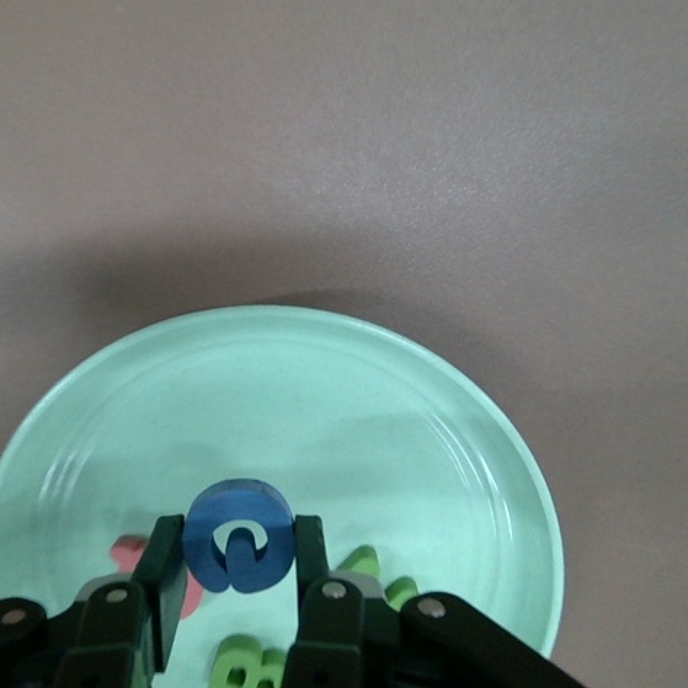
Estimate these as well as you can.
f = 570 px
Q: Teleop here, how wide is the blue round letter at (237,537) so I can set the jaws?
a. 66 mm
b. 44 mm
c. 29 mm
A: c
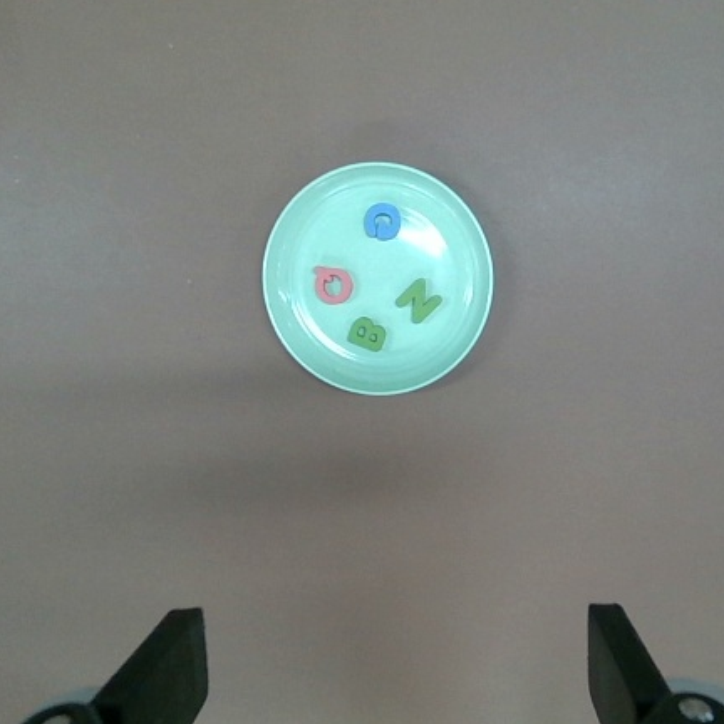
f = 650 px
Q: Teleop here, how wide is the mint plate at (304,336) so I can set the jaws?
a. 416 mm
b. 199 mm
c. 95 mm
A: b
